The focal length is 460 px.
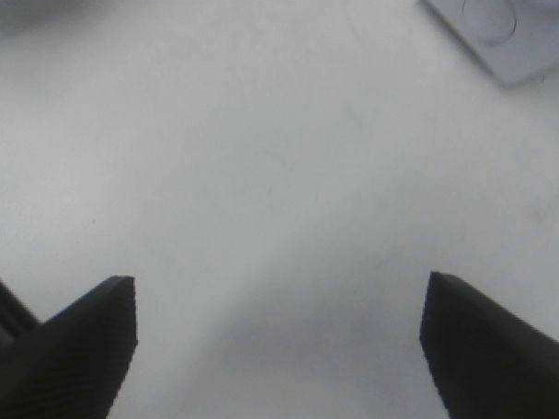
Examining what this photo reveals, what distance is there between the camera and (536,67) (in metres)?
0.286

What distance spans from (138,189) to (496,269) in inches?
9.33

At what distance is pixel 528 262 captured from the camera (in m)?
0.314

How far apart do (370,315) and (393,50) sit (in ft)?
0.588

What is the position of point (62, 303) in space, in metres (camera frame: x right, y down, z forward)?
(-0.121, 0.052, 0.261)

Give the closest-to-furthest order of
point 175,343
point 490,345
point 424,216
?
point 490,345
point 175,343
point 424,216

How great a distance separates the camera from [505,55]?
29.5cm

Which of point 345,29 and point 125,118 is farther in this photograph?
point 345,29

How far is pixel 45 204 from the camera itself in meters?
0.265

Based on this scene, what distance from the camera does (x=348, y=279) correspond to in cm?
29.1

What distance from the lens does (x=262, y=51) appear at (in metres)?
0.298

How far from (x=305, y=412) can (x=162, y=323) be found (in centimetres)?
9.9

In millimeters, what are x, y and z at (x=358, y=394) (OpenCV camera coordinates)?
(47, 111, 284)

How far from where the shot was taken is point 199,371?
0.888ft

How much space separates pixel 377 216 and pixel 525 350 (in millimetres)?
219

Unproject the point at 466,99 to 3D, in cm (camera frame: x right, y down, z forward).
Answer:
(13.1, -7.7, 32.1)

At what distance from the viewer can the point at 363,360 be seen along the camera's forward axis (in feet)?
0.941

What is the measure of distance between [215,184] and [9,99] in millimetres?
129

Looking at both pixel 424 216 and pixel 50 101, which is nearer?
pixel 50 101

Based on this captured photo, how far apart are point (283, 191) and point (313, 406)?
129 mm

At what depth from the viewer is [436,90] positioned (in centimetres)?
31.7

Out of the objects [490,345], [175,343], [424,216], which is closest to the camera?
[490,345]
